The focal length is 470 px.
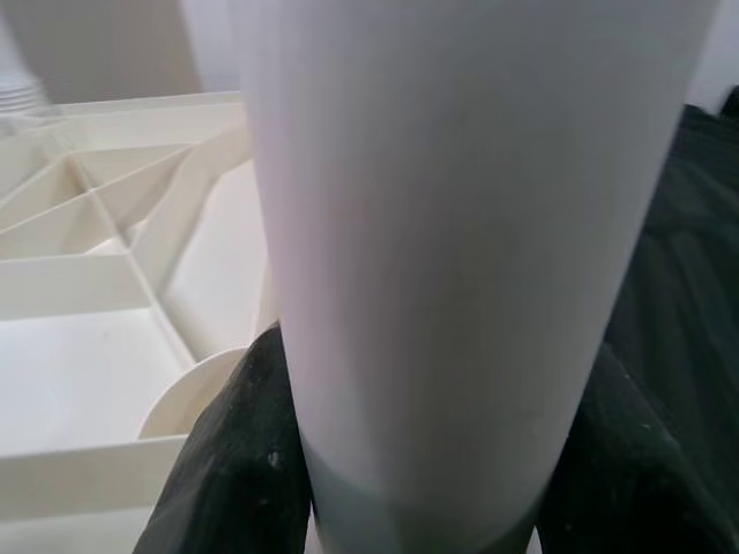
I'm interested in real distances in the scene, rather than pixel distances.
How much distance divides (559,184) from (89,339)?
21.4 centimetres

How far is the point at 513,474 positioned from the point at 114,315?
20.6cm

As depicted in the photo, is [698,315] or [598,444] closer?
[598,444]

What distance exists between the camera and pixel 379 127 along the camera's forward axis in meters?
0.045

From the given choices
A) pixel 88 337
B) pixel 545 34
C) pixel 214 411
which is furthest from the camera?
pixel 88 337

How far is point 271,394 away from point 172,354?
0.482 ft

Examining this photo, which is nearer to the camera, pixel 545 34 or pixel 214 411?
pixel 545 34

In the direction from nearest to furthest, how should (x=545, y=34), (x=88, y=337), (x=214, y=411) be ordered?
(x=545, y=34) < (x=214, y=411) < (x=88, y=337)

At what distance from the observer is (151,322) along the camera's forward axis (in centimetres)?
20.6

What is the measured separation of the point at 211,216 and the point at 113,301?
0.086 meters

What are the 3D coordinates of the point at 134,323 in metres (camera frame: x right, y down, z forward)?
(-0.104, 0.023, 0.207)

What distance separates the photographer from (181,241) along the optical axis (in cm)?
26.0

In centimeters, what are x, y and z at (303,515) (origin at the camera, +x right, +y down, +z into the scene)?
(-0.9, 3.2, 6.1)

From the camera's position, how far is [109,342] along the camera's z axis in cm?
20.0

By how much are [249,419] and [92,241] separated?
9.67 inches

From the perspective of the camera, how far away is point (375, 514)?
0.059 m

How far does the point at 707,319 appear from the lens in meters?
0.212

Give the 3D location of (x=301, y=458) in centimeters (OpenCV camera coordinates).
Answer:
(-0.9, 2.5, 6.1)

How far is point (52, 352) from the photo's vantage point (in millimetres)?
197

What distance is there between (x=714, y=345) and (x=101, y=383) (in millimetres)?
255

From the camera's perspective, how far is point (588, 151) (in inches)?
1.70

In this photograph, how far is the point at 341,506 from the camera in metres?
0.061

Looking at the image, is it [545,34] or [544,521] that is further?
[544,521]
